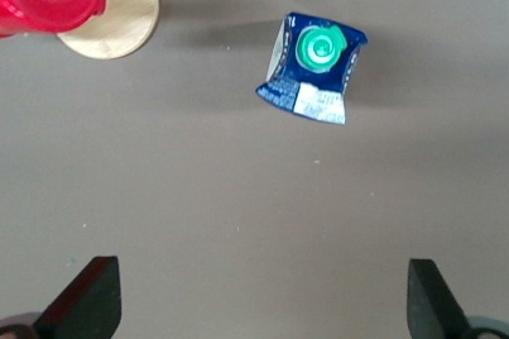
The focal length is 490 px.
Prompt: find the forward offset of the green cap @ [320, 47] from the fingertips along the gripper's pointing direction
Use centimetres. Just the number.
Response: 19.9

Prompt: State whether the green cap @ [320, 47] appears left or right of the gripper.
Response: right

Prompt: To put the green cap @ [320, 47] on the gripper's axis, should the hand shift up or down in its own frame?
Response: up

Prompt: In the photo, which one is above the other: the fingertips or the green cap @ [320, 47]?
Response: the green cap @ [320, 47]

